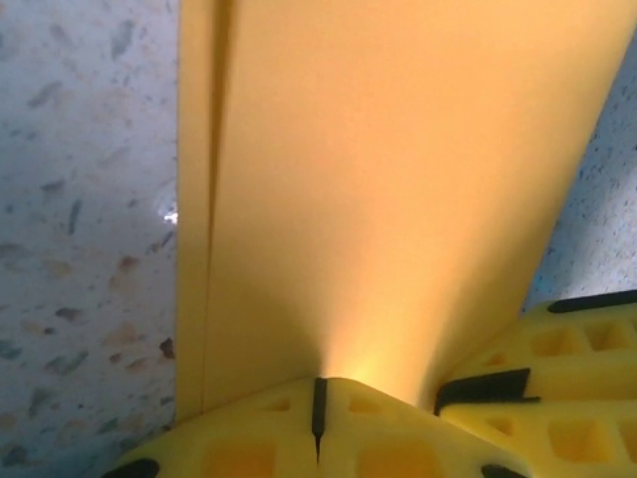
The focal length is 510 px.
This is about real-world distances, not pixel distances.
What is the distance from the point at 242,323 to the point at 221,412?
0.046 ft

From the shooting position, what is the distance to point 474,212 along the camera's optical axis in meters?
0.108

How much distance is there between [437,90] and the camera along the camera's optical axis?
0.082 meters

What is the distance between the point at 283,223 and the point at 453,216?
0.145 ft

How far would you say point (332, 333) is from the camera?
9.0 centimetres

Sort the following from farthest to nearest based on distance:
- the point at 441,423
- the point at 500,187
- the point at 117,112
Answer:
1. the point at 500,187
2. the point at 441,423
3. the point at 117,112

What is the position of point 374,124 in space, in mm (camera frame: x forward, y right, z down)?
(76, 8, -17)

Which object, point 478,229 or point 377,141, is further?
point 478,229

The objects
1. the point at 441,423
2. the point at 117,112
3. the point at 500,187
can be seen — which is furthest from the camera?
the point at 500,187

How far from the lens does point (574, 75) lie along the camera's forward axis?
4.44 inches

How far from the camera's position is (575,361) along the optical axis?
118 millimetres

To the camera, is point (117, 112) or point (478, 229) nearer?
point (117, 112)

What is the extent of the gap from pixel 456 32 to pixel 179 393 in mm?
68

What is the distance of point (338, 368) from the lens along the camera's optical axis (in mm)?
96

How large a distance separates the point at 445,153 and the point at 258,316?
0.044 meters

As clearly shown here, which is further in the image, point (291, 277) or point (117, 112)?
point (291, 277)

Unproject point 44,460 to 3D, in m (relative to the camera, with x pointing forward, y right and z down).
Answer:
(0.061, -0.033, 0.026)

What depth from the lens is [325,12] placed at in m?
0.062

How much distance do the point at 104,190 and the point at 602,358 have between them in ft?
0.367

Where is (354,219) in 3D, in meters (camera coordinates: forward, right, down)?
(0.082, 0.006, -0.003)

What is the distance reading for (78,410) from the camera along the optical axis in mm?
62

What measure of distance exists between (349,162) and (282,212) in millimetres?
13

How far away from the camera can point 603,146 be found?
5.97 inches
